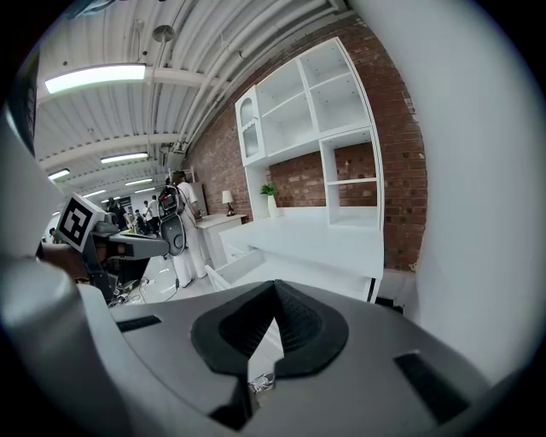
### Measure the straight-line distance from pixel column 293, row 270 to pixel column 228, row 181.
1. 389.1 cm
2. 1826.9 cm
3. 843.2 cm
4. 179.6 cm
4

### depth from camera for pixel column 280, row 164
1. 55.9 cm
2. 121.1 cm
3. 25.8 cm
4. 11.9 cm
2

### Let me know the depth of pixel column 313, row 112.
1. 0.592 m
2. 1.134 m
1

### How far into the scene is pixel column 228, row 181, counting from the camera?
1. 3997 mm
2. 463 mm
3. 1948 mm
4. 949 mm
3

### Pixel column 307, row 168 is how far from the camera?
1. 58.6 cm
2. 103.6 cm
2

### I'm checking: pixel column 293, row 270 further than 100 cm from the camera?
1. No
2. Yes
1

